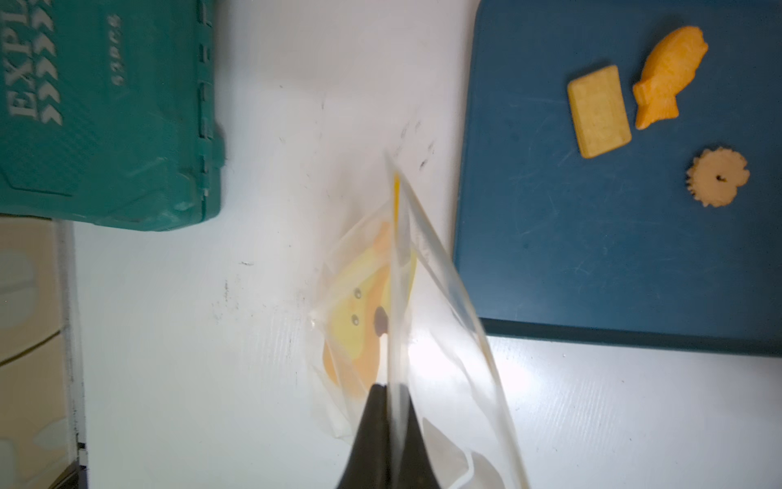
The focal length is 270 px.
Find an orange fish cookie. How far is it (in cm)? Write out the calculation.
Pixel: (674, 58)
Edge pixels: (644, 67), (686, 86)
Span in pixels = √((686 - 644)² + (86 - 67)²) = 46 px
Real span ≈ 3.3 cm
Distance from the camera = focal length × real span / span in pixels = 270 × 3.3 / 46 = 19.4 cm
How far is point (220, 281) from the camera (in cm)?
25.7
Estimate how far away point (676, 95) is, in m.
0.207
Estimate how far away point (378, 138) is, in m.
0.229
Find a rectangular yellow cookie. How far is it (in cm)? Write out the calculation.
Pixel: (598, 113)
Edge pixels: (572, 117), (624, 107)
Span in pixels = √((624 - 572)² + (117 - 107)²) = 53 px
Real span ≈ 3.8 cm
Distance from the camera = focal length × real span / span in pixels = 270 × 3.8 / 53 = 19.4 cm
